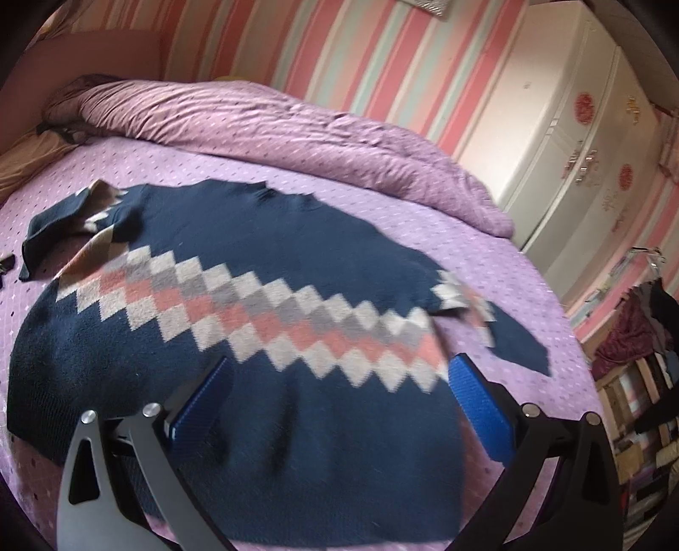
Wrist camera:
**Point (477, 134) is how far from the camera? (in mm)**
Approximately 1376 mm

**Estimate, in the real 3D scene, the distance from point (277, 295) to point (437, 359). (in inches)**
Approximately 9.2 in

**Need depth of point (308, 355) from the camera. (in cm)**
Approximately 29.1 cm

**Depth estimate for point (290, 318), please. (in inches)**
Approximately 12.8 in

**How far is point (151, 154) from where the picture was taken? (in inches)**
Approximately 20.9 in

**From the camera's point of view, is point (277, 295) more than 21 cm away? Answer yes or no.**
Yes

